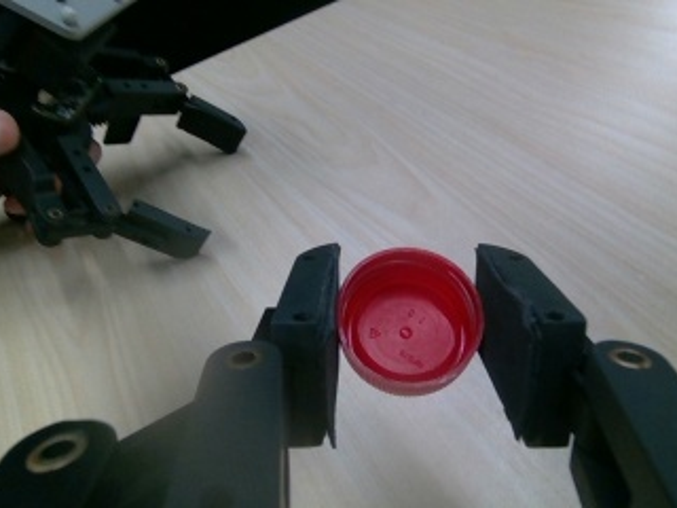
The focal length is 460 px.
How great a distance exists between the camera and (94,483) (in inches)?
2.08

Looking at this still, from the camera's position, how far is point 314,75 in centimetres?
36.8

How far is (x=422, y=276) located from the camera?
0.10 m

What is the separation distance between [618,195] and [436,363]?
0.606 feet

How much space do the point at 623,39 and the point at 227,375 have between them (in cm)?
37.3

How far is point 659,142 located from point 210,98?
31.7 cm

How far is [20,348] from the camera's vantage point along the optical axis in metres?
0.24

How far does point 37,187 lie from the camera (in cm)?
21.2

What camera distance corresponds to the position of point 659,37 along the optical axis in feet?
1.01

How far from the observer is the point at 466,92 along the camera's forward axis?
310 mm

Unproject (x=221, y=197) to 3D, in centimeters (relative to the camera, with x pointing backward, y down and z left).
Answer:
(-28.9, -3.5, 7.2)

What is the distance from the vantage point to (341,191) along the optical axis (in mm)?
269

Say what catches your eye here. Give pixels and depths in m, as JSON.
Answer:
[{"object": "small red bottle cap", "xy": [407, 335], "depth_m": 0.095}]

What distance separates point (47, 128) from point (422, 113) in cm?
21.2

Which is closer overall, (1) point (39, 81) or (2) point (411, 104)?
(1) point (39, 81)

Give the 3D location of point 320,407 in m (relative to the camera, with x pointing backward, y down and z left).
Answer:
(-0.076, 0.025, 0.003)

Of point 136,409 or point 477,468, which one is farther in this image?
point 136,409

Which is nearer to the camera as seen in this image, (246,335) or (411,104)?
(246,335)
